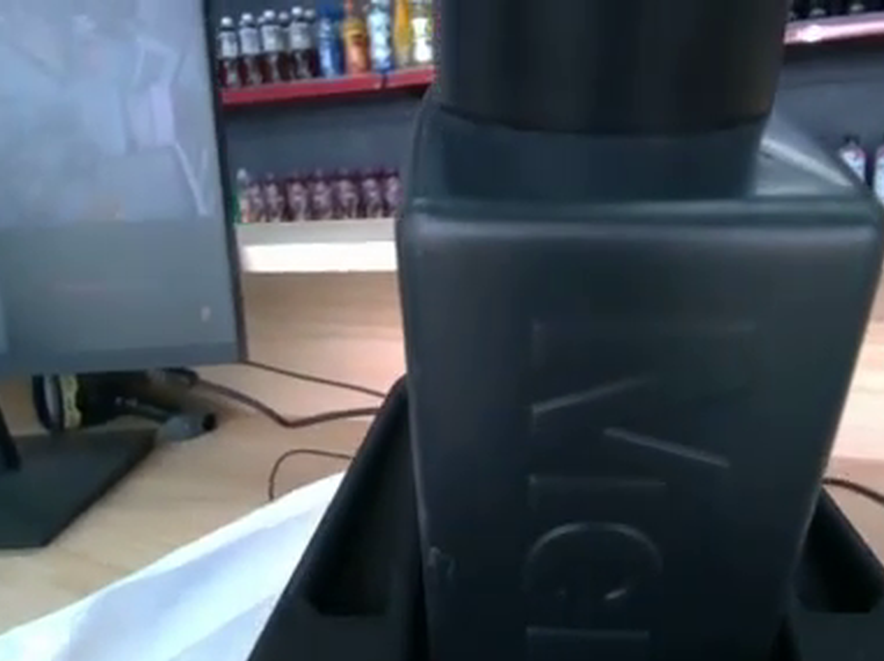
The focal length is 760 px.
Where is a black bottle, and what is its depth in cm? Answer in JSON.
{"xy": [641, 263], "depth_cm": 5.5}
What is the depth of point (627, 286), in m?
0.056
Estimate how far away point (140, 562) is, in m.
0.493
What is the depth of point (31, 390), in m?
0.682
